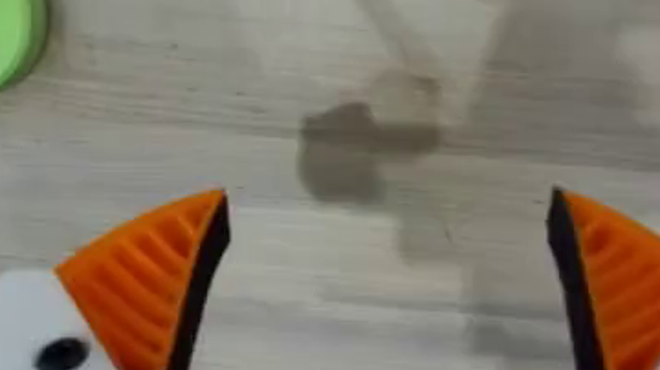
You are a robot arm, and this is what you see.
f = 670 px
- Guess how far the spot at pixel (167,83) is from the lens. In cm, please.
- The spot at pixel (167,83) is at a depth of 36.5 centimetres.
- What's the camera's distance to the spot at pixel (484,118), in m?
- Along the camera's viewing axis, the spot at pixel (484,118) is 0.346 metres out.
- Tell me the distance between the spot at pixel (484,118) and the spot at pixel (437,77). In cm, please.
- Going straight from the spot at pixel (484,118) to the spot at pixel (437,77) covers 3.3 centimetres.
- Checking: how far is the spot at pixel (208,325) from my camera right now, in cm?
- Relative to the camera, the spot at pixel (208,325) sits at a depth of 39.3 centimetres.
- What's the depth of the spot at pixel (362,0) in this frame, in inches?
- Looking through the camera, the spot at pixel (362,0) is about 13.4 inches away.
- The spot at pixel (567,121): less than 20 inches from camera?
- yes
